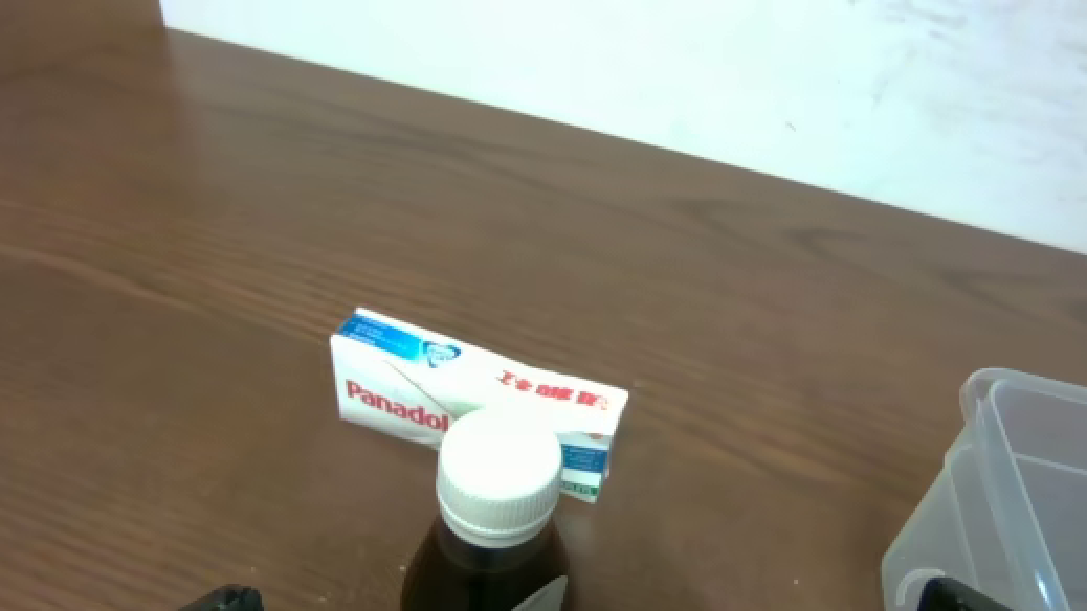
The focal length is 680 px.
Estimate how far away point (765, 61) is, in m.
0.525
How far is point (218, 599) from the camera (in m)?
0.090
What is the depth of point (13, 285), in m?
0.349
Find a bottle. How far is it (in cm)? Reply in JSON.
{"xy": [489, 574], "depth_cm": 17.1}
